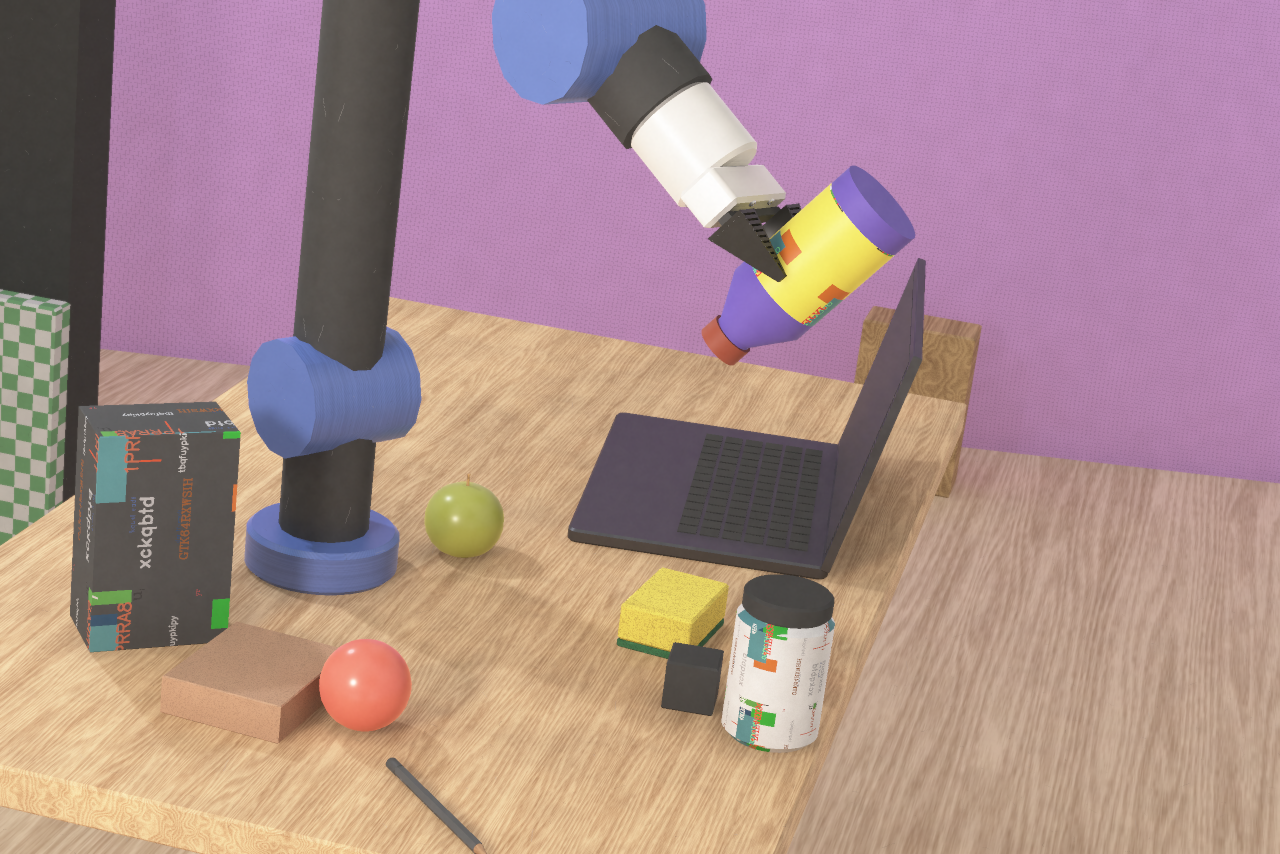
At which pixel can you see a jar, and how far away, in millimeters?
[779,663], 1663 millimeters

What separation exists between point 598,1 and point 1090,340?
369.0cm

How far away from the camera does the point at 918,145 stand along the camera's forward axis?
4883mm

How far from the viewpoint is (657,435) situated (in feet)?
7.44

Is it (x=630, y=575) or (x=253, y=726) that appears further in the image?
(x=630, y=575)

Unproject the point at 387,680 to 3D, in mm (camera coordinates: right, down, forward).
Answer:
(-170, 170, 1621)

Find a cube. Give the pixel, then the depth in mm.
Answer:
(692, 679), 1727 mm

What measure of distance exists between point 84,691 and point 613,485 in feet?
1.98

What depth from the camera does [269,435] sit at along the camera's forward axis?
1.85 m

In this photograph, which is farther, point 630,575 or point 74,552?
point 630,575

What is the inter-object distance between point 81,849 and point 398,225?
6.813ft

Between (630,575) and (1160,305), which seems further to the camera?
(1160,305)

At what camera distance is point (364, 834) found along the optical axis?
1516mm

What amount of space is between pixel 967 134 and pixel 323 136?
128.11 inches

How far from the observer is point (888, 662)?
3.99m

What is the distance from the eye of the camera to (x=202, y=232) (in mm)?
4961

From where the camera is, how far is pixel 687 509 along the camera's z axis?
2.09m

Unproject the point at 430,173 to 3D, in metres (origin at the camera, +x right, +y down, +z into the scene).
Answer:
(-0.427, -0.517, 4.915)

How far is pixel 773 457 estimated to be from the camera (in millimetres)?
2244
